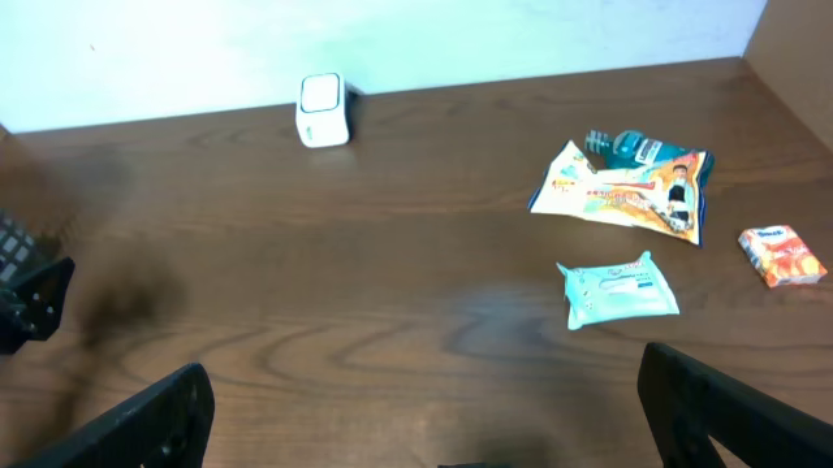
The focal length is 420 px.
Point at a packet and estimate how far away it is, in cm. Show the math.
Location: (620, 291)
Edges: (567, 297), (665, 281)
Span in pixels = √((665 − 567)² + (297 − 281)²) = 99 px
Physical span ≈ 11.4 cm
Distance from the camera = focal length × physical span ÷ span in pixels = 420 × 11.4 ÷ 99 = 48.4 cm
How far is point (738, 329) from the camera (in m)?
0.467
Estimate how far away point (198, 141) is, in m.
0.849
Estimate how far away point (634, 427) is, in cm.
42.1
